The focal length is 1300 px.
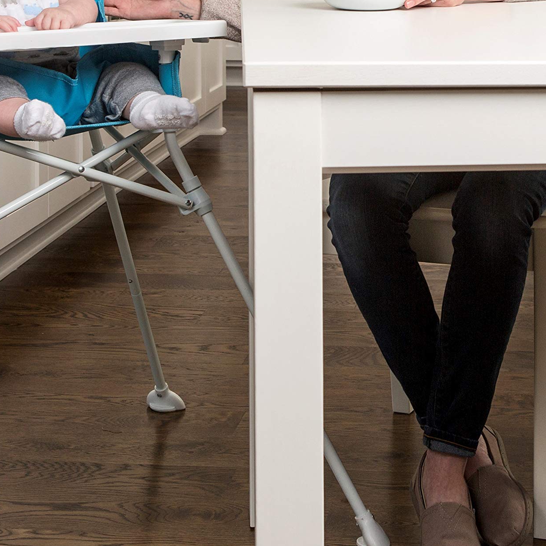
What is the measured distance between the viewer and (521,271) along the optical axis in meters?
1.65

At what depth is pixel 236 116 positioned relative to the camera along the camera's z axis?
216 inches

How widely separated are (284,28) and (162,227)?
2.18 m

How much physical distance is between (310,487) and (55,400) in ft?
3.56

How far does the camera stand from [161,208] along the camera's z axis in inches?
150

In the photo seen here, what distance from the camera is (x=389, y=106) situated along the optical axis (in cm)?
112

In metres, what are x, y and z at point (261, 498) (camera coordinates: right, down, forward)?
(-0.01, 0.21, 1.23)

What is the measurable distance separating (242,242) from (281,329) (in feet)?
6.89

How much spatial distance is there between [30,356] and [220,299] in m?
0.53

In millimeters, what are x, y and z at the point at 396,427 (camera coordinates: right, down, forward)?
(197, 247, 2142)

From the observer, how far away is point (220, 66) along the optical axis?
505 centimetres

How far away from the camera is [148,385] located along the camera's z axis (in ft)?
7.61

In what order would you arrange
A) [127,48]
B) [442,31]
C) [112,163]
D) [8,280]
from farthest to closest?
[112,163] > [8,280] > [127,48] > [442,31]

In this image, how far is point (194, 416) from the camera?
2.18m

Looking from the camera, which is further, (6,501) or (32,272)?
(32,272)

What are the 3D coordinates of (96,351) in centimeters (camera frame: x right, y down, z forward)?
(-34, 15, 250)

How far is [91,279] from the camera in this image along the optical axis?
3030 millimetres

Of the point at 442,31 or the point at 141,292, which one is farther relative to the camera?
the point at 141,292

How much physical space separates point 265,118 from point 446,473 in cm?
75

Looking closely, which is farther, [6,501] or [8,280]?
[8,280]

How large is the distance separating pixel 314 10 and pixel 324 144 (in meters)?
0.53

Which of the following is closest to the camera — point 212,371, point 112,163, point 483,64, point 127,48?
point 483,64

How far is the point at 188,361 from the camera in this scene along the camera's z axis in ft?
8.04
